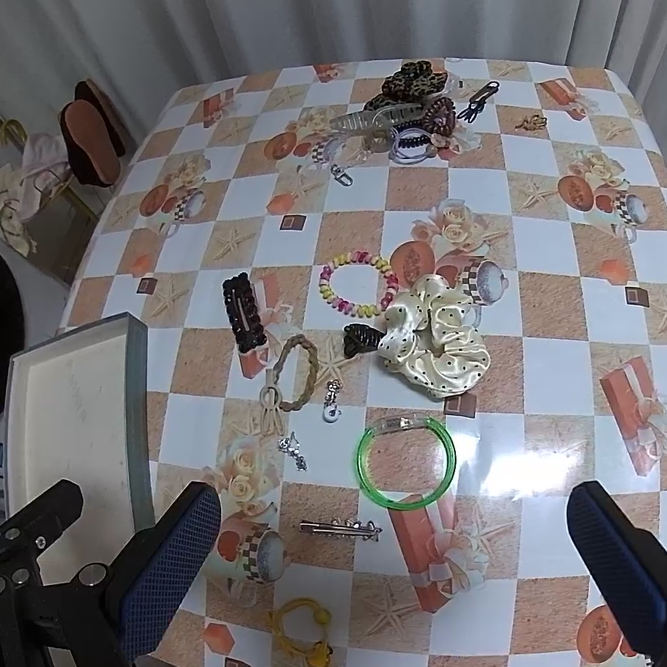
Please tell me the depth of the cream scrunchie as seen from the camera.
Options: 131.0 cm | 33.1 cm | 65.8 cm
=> 33.1 cm
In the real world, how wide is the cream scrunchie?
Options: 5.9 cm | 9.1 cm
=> 9.1 cm
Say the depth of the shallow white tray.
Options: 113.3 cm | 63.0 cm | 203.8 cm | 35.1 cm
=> 35.1 cm
